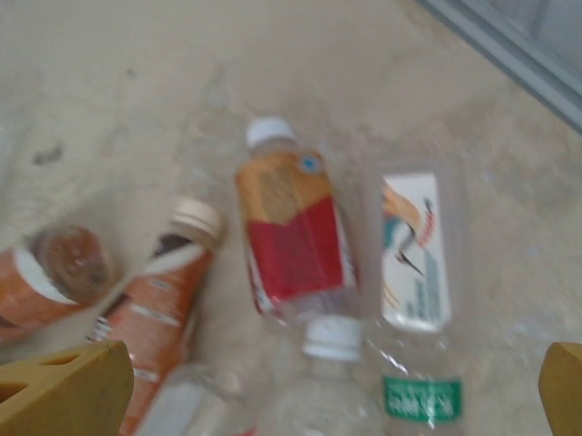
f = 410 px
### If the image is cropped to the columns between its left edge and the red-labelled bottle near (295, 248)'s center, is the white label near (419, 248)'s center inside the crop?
no

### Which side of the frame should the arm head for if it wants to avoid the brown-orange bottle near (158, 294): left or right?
right

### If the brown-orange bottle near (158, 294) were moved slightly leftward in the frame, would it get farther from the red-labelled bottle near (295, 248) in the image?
yes

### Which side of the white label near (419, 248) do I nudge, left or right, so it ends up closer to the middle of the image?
right

